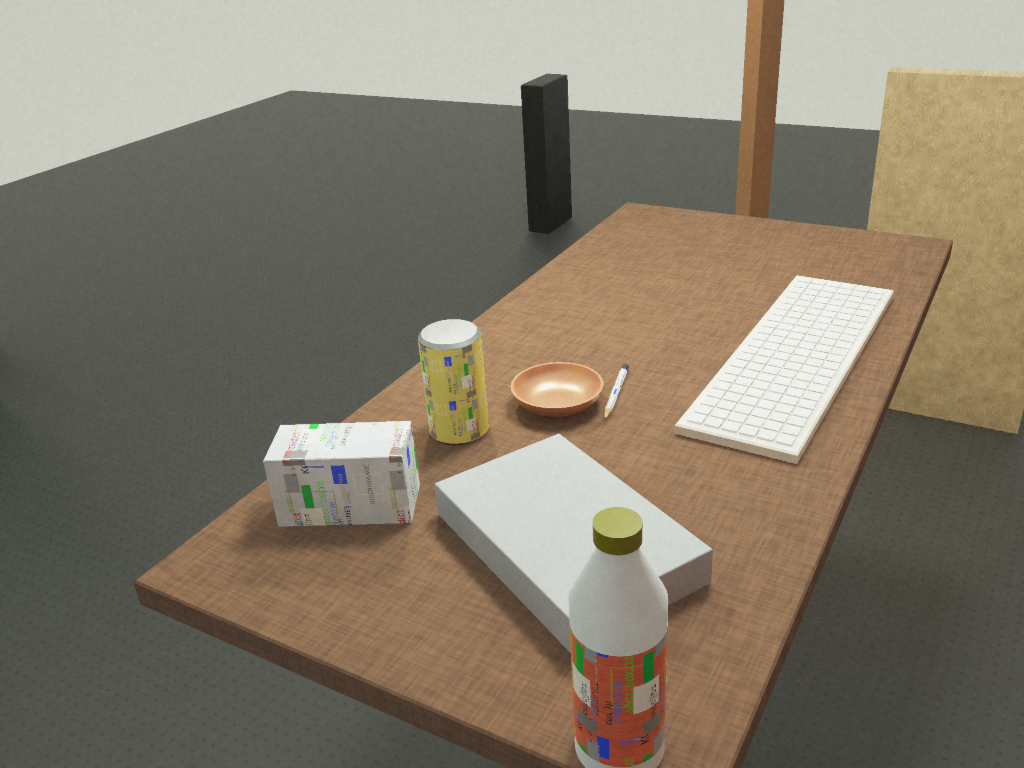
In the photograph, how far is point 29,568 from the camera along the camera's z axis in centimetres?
210.8

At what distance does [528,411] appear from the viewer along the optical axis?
3.450 feet

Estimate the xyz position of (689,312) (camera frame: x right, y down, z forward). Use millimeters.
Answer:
(238, -96, 1249)

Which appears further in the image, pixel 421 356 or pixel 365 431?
pixel 421 356

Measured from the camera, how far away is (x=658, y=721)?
0.613 m

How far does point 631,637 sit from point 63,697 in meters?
1.579

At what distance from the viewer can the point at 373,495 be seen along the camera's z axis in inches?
34.28

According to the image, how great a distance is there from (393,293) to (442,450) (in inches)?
94.66

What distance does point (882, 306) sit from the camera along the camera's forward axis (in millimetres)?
1197

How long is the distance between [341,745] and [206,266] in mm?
2506

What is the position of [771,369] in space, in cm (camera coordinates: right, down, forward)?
(29.7, -1.7, 106.6)

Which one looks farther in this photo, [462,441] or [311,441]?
[462,441]

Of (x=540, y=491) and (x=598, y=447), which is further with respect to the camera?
(x=598, y=447)

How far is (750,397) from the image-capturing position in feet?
3.331

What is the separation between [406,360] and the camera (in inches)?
113.37

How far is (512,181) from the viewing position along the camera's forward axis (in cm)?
440.8

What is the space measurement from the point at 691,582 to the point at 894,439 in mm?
1766
